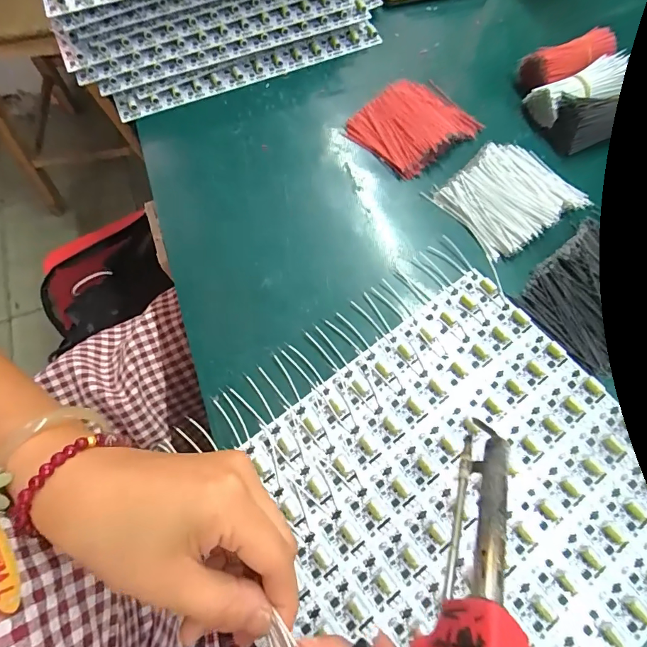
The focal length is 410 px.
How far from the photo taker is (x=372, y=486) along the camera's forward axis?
0.926ft

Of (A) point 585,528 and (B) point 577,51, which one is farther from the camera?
(B) point 577,51

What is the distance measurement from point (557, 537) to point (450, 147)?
1.103 ft

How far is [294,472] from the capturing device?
11.24 inches

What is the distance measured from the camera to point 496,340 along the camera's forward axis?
0.320 metres

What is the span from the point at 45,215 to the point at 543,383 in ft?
4.594

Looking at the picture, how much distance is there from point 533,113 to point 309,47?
9.51 inches

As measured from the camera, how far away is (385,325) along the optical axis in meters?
0.327

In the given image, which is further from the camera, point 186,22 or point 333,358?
point 186,22

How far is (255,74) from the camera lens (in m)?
0.431

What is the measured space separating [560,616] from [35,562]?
0.971 ft

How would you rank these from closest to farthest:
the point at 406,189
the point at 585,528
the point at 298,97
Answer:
the point at 585,528 → the point at 406,189 → the point at 298,97

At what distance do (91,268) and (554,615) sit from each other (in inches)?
27.68

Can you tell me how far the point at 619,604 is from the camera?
0.253m

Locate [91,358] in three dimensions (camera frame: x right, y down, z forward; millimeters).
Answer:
(-243, 37, 430)

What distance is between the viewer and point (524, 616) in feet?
0.827

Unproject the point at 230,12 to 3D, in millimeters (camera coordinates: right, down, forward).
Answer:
(-94, -313, 412)

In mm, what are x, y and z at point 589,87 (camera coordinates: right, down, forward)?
(246, -218, 379)

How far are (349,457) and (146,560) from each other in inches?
5.91

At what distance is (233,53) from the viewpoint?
0.421 metres

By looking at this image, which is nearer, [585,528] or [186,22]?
[585,528]

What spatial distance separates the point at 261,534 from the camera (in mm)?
182

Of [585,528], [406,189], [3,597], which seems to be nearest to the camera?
[3,597]
